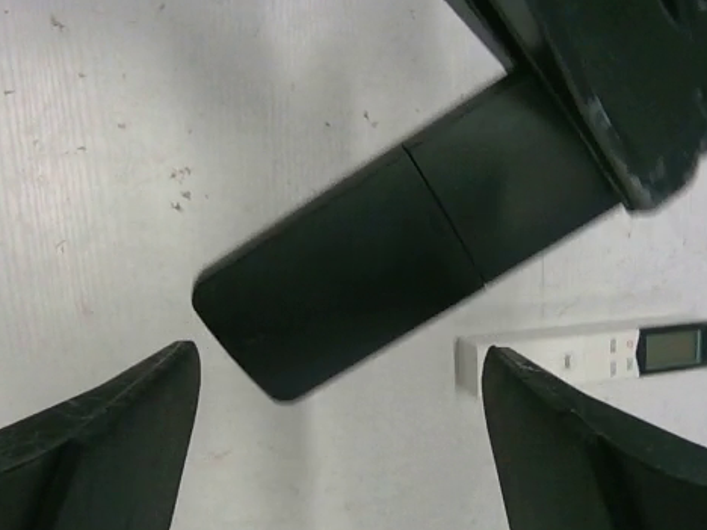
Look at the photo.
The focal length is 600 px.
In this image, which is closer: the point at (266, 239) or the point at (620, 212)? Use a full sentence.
Looking at the point at (266, 239) and the point at (620, 212), the camera sits closer to the point at (266, 239).
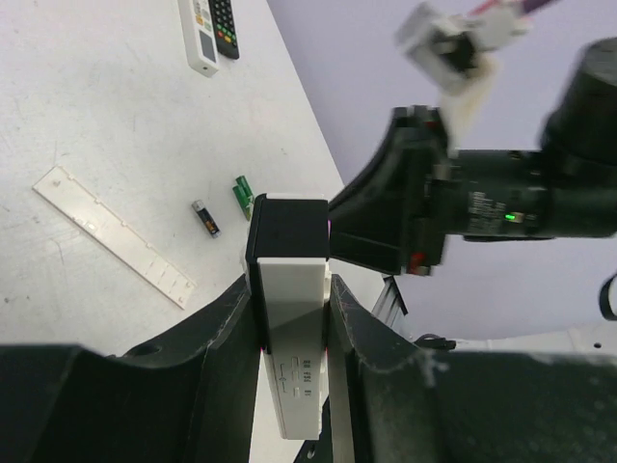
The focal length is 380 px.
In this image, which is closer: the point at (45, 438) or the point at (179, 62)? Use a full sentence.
Looking at the point at (45, 438) and the point at (179, 62), the camera sits closer to the point at (45, 438).
